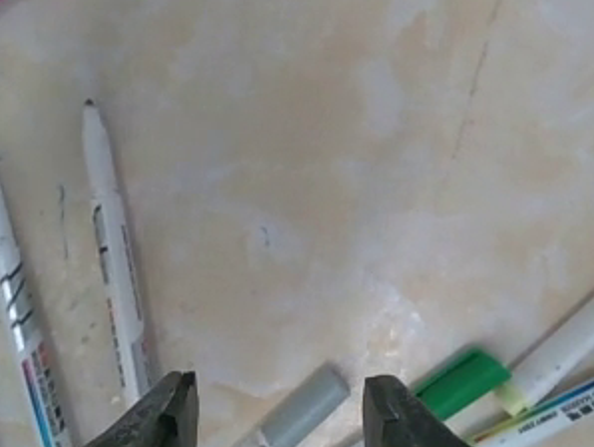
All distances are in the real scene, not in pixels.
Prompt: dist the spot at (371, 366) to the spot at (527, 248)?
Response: About 6.5 centimeters apart.

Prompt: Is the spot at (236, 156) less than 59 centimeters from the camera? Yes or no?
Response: Yes

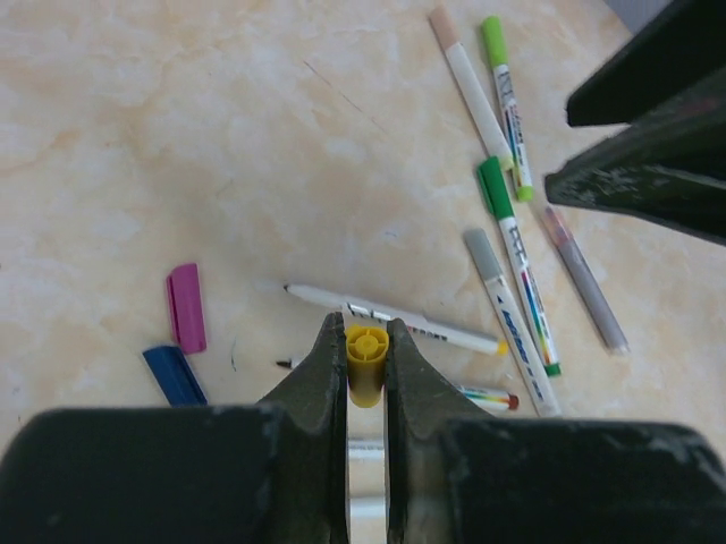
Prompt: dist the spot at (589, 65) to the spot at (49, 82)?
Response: About 36.9 centimeters apart.

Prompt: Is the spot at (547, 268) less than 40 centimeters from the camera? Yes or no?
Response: Yes

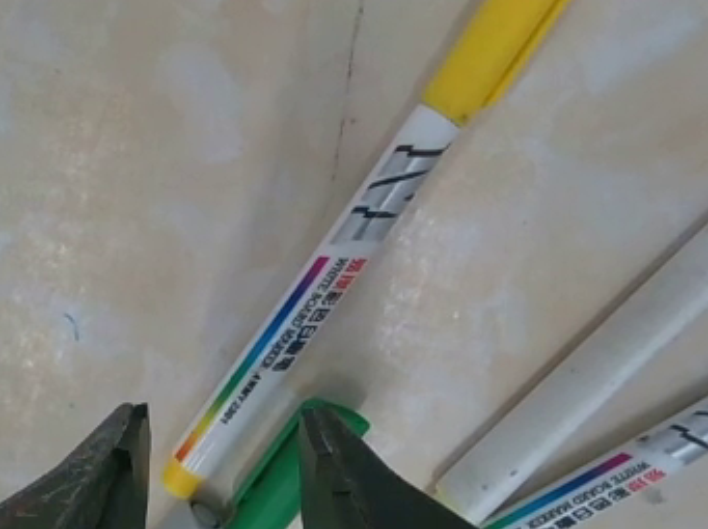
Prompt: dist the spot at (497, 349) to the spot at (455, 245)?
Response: About 2.6 centimeters apart.

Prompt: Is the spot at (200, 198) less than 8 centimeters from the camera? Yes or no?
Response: No

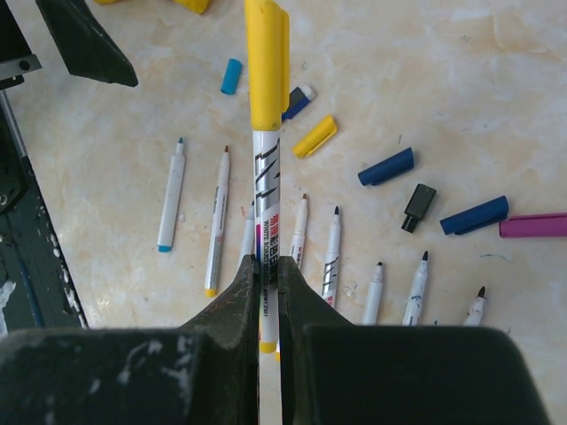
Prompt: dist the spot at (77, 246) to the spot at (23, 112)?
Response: About 22.0 centimeters apart.

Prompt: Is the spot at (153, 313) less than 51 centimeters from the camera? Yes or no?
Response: Yes

